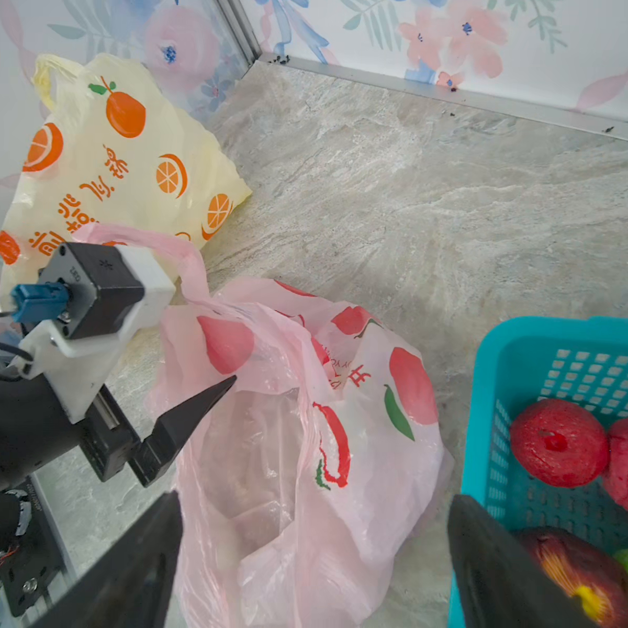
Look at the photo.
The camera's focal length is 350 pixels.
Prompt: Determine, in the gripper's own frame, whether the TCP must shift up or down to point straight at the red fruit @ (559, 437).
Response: down

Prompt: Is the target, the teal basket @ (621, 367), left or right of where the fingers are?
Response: right

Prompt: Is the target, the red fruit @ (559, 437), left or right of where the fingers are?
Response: right

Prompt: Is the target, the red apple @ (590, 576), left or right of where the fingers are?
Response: right

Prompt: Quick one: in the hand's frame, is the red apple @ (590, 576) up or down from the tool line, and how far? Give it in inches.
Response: down 5.0 inches

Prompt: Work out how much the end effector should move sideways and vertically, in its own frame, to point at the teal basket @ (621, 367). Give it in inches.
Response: right 7.8 inches; down 1.8 inches

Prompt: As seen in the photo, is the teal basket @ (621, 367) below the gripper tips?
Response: nope

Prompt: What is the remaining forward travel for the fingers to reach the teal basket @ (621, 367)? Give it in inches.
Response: 5.2 inches

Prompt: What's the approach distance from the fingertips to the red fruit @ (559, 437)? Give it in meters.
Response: 0.128 meters

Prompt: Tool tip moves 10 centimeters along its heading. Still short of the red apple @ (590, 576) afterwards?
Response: nope

